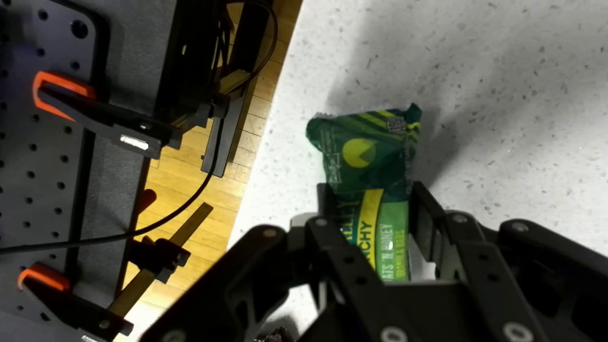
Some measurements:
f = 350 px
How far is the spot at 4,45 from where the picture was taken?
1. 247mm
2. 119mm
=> 1
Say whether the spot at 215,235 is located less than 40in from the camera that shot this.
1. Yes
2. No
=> 2
